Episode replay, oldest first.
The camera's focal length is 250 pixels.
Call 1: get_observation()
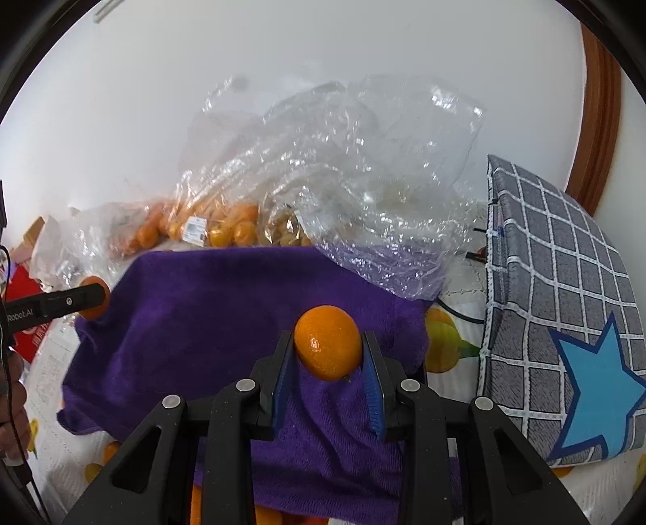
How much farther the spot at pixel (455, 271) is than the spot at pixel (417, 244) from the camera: 0.035m.
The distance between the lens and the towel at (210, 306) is 0.233m.
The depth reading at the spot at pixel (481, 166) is 0.307m.
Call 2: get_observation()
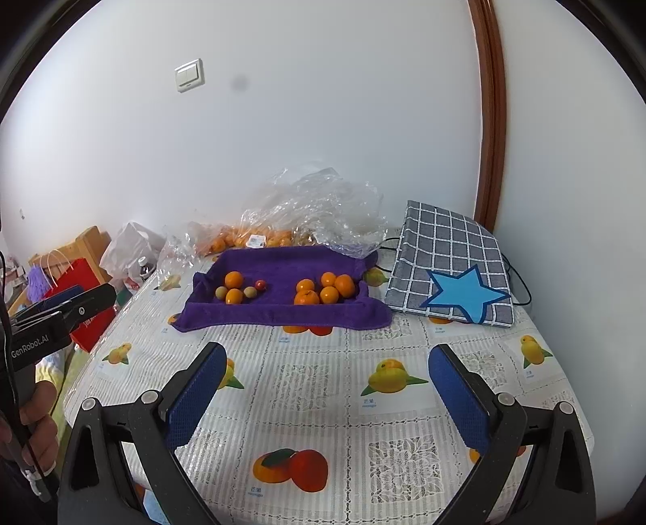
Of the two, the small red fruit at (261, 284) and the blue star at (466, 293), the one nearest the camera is the blue star.
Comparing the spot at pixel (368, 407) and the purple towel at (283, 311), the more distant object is the purple towel at (283, 311).
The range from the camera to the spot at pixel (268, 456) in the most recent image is 0.223m.
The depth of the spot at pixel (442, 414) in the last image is 0.244m.
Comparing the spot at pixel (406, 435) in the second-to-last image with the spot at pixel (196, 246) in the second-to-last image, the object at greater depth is the spot at pixel (196, 246) in the second-to-last image.
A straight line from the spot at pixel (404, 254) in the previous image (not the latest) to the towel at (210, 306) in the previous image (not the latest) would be 0.193m long.
